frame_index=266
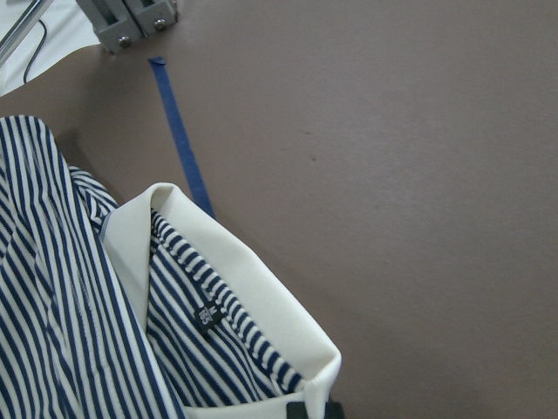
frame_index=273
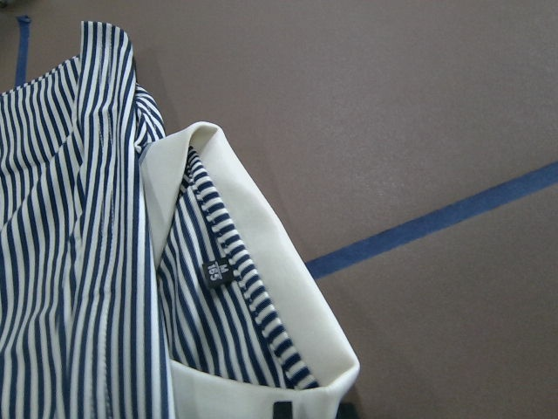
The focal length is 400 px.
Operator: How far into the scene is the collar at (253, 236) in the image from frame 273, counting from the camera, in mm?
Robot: about 196 mm
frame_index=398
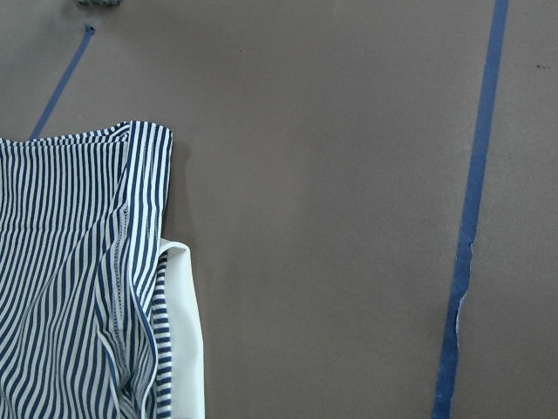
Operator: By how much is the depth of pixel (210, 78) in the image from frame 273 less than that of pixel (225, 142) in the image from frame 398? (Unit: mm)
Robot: 62 mm
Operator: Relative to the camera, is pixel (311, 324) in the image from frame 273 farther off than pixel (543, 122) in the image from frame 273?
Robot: no
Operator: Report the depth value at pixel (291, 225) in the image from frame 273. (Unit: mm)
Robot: about 209 mm
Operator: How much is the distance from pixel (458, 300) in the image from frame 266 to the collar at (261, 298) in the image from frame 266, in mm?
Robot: about 92 mm
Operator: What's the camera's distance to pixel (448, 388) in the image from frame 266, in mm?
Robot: about 173 mm
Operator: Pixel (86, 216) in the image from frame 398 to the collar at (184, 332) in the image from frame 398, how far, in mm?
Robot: about 143 mm
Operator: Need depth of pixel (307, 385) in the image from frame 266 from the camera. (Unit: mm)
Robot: about 158 mm
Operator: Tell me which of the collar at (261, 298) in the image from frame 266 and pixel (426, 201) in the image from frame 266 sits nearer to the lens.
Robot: the collar at (261, 298) in the image from frame 266
